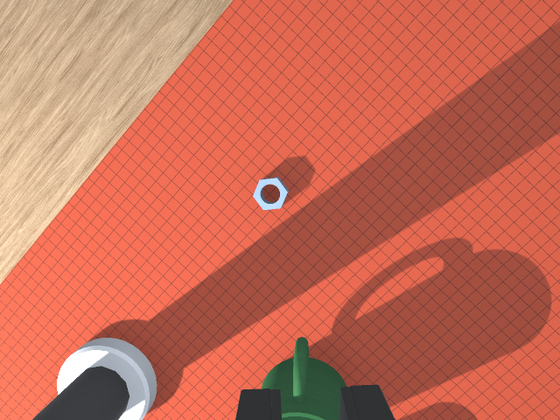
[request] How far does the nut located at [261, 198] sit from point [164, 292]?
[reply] 0.130 m.
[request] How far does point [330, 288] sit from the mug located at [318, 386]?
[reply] 0.081 m.
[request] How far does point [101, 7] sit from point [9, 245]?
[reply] 0.716 m.
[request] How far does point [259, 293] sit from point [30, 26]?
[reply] 1.149 m.
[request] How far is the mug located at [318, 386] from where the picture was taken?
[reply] 0.347 m.
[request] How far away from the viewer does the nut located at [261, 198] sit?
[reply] 0.362 m.
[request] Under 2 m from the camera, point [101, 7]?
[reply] Yes.
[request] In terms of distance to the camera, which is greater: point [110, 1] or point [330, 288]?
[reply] Point [110, 1].
